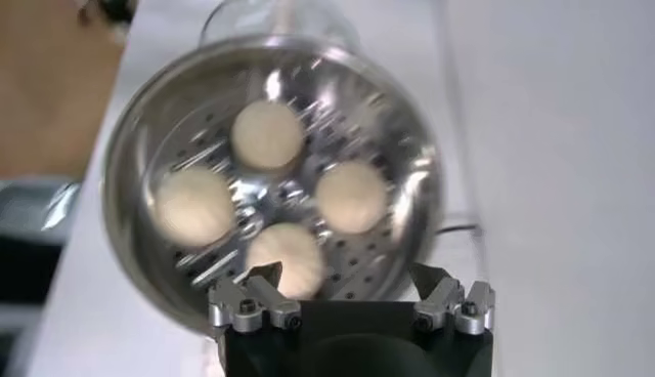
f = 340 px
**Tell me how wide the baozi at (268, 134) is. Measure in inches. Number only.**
3.1

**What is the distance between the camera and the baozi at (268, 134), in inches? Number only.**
14.0

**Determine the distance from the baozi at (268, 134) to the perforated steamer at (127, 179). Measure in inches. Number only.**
5.4

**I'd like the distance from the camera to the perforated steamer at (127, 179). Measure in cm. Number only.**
30.8

